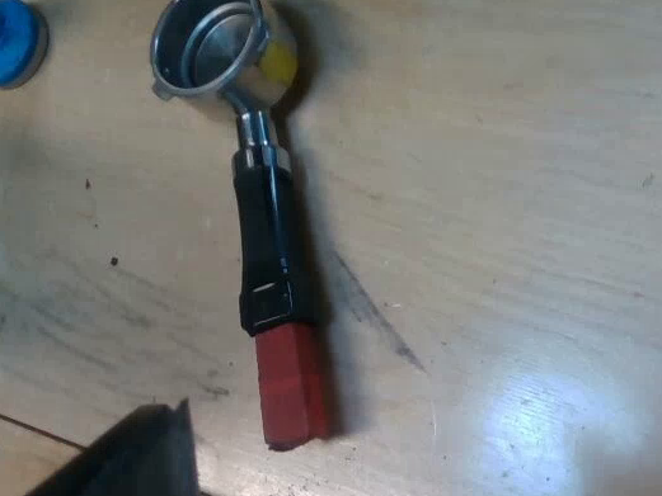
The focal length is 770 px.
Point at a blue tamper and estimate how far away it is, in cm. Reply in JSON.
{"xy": [14, 42], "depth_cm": 41.8}
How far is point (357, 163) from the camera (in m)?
0.347
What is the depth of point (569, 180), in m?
0.311
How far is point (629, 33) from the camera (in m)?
0.314
